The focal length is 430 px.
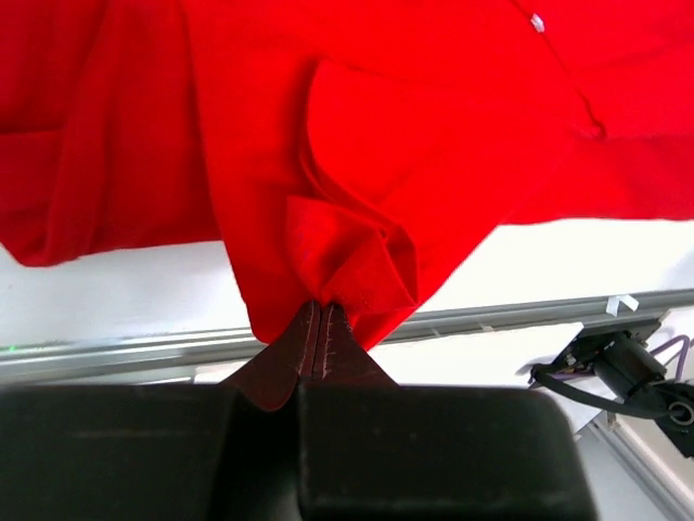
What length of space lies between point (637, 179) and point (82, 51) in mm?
369

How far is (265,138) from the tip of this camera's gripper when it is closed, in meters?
0.089

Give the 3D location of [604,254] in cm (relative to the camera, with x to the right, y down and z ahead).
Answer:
(24.4, -0.9, 38.7)

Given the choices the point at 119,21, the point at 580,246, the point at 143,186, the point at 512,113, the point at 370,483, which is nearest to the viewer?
the point at 370,483

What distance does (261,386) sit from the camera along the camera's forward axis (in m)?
0.077

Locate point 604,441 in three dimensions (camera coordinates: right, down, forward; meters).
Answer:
(0.504, 0.335, 0.798)

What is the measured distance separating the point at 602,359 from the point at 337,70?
1.654 ft

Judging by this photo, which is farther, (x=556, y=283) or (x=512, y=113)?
(x=556, y=283)

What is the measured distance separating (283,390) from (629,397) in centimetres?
54.5

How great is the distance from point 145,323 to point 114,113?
116 mm

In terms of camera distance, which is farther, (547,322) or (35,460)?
(547,322)

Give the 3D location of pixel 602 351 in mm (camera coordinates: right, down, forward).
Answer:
(325, 106, 520)

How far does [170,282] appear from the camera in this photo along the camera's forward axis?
21.9cm

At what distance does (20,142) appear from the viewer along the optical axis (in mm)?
156

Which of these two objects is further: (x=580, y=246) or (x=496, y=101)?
(x=580, y=246)

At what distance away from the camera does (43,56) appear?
145 millimetres

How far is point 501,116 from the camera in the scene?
24.4 centimetres

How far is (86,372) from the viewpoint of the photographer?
0.235 m

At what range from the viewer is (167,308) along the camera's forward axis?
0.759ft

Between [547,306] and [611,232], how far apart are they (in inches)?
3.58

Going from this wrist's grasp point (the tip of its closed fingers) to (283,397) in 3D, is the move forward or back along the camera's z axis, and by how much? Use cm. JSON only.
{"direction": "back", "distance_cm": 7.9}

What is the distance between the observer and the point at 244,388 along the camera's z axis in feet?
0.250

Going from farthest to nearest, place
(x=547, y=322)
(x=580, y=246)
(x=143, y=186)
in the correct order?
(x=547, y=322), (x=580, y=246), (x=143, y=186)

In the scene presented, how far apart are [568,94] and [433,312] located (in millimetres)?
175

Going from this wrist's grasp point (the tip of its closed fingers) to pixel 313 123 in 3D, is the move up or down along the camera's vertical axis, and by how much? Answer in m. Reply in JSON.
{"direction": "up", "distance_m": 0.082}

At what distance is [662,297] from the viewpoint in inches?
21.04

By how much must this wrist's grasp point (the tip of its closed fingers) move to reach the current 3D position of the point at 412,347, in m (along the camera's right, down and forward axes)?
(0.065, 0.051, 0.195)
